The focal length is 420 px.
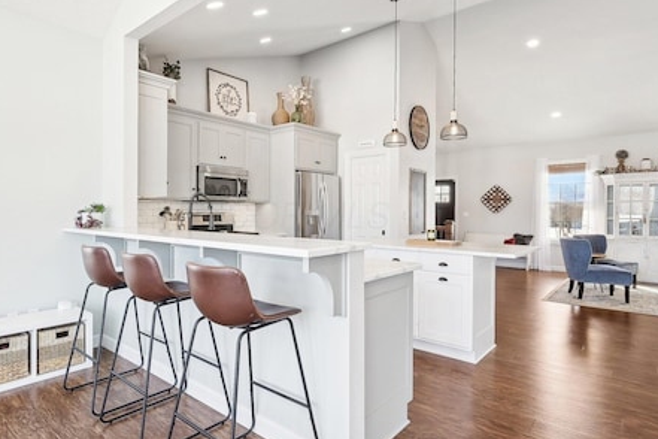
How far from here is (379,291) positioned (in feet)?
7.11

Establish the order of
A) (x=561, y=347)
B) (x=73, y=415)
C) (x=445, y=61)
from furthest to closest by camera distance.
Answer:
(x=445, y=61) > (x=561, y=347) > (x=73, y=415)

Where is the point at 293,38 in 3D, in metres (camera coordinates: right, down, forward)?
(-0.46, -2.27, 5.21)

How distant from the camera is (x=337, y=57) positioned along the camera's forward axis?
5.97m

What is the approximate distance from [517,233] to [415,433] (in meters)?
7.67

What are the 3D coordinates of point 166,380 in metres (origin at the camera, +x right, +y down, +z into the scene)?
(-1.15, 1.13, 2.88)

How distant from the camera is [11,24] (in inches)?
116

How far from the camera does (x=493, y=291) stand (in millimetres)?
3899

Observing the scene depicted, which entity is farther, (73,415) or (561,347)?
(561,347)

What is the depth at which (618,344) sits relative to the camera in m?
4.20

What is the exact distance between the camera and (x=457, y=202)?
10.1 metres

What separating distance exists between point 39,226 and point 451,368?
3418mm

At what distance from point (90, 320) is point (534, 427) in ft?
10.1

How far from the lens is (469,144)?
378 inches

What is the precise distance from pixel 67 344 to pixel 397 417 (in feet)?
7.87

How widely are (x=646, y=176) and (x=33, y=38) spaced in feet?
29.7

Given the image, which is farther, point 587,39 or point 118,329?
point 587,39

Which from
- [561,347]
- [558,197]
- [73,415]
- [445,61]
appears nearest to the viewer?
[73,415]

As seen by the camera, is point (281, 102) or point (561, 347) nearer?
point (561, 347)

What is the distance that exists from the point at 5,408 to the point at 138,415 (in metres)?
0.85

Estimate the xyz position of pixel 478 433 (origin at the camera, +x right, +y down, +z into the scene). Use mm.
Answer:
(810, 1178, 2413)

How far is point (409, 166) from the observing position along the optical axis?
5.71 meters

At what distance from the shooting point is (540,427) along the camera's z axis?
8.26 feet
